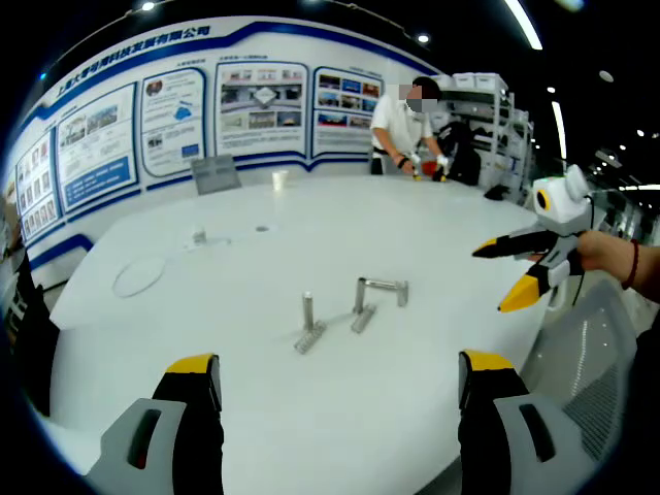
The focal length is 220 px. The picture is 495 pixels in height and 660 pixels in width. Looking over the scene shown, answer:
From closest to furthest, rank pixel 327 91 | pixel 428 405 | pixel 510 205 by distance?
1. pixel 428 405
2. pixel 510 205
3. pixel 327 91

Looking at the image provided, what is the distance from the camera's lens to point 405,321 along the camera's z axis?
293 mm

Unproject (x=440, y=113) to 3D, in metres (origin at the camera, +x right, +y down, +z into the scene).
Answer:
(1.312, -1.726, 2.089)

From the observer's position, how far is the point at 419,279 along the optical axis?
381 mm

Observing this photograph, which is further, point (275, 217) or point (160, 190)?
point (160, 190)

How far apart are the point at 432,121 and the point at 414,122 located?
1.23m

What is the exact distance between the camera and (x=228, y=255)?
1.431 feet

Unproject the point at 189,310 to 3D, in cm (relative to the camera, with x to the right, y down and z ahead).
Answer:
(-23.3, 9.3, 28.4)

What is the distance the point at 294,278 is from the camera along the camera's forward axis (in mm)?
377

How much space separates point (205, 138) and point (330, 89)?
143.3cm

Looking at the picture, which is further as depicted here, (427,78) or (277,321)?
(427,78)

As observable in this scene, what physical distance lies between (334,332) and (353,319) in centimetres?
3.7

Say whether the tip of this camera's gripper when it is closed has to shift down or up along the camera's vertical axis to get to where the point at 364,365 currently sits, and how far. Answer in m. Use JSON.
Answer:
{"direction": "down", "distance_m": 0.074}

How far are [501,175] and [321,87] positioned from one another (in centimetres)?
226.5

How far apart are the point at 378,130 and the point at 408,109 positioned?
30.9 centimetres

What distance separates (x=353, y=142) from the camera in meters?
2.44

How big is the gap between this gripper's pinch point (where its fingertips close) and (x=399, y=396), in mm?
140

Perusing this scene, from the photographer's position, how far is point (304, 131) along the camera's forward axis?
208.7cm

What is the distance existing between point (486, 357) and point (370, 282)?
0.28 m

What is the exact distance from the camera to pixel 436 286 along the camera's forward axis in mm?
365

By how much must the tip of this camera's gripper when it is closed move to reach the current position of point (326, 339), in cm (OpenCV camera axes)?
(-1.5, 5.3, 14.9)

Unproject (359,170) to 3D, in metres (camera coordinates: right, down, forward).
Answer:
(0.312, -1.068, 2.701)

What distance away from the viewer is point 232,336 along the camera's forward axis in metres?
0.26

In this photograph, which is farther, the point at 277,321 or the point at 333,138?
the point at 333,138

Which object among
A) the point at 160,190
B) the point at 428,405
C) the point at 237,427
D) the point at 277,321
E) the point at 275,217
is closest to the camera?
the point at 237,427

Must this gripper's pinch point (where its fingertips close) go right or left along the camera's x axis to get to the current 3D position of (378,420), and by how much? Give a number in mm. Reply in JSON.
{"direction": "right", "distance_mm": 40}

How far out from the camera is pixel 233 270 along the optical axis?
388 millimetres
